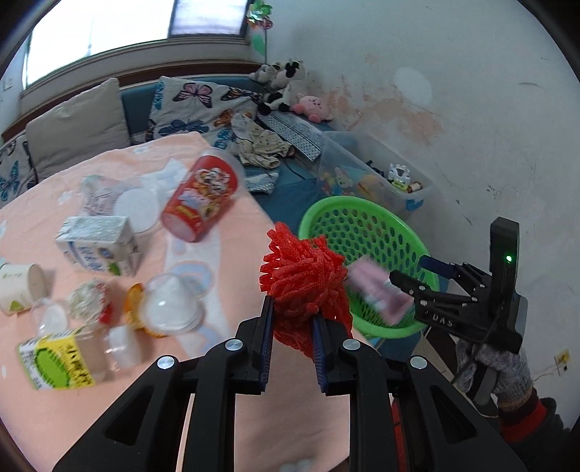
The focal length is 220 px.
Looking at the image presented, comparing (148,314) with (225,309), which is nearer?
(148,314)

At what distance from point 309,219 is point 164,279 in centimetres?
21.9

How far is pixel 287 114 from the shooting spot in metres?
1.066

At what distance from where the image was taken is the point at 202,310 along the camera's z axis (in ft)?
0.731

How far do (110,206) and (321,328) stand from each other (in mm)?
330

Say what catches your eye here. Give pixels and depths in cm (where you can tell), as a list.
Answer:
- green perforated basket (363,232): 45.5 cm
- clear dome lid (172,307)
- red printed cup (199,198): 25.1 cm
- small white carton (98,243): 17.0 cm
- tabletop (225,232): 29.8 cm
- paper cup (22,287)

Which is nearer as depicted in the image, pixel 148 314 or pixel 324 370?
pixel 324 370

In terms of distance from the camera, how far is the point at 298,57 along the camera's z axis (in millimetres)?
1025

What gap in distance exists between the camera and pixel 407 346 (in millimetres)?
554

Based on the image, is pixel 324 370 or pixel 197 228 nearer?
pixel 324 370

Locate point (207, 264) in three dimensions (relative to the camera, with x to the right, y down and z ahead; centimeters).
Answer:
(-10.0, 2.1, 26.1)

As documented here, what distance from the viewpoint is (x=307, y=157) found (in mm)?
970

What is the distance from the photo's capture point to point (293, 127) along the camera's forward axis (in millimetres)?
1035

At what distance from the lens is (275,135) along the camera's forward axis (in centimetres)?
103.9

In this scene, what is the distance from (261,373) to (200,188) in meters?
0.241

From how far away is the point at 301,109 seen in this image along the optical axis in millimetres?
1031

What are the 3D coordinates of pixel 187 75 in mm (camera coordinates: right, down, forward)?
(-659, -1101, 1009)

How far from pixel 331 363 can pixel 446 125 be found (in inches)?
37.71
